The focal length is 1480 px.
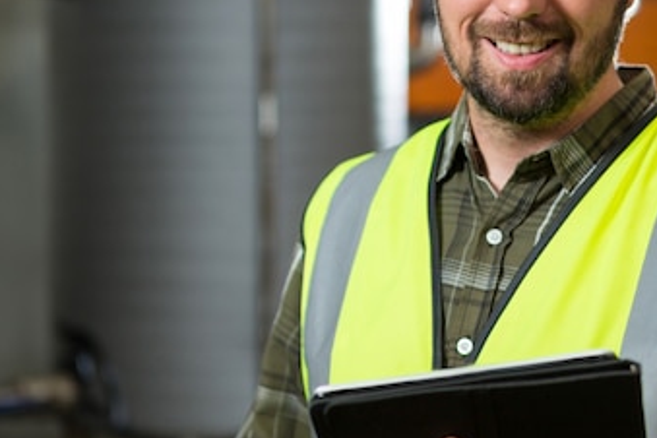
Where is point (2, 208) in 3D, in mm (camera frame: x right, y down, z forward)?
(-1115, -38, 5157)

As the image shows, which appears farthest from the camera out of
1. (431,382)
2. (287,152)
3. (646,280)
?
(287,152)

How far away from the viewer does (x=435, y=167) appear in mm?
1585

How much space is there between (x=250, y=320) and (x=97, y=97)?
79cm

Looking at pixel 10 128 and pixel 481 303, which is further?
pixel 10 128

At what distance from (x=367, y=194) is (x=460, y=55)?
0.24 metres

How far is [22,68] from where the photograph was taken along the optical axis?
16.9 ft

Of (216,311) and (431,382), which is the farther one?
(216,311)

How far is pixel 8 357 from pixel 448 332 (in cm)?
393

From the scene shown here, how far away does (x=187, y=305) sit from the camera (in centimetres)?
428

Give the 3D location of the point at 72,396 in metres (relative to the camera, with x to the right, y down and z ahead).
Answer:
(-0.77, 0.53, 4.53)

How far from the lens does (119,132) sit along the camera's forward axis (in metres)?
4.31

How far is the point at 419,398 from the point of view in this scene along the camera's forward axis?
1.10m

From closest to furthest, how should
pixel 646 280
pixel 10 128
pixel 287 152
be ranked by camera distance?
1. pixel 646 280
2. pixel 287 152
3. pixel 10 128

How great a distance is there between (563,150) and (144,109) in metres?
2.92

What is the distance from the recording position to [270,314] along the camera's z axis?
432 centimetres

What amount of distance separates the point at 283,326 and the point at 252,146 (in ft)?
8.55

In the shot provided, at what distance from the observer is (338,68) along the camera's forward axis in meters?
4.27

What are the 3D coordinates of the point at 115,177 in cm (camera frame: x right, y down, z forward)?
(-62, -12, 433)

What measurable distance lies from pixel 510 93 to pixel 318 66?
9.31ft

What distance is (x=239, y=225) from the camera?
13.9 ft

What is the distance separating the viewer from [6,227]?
5.17 m

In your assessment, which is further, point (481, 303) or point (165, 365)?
point (165, 365)
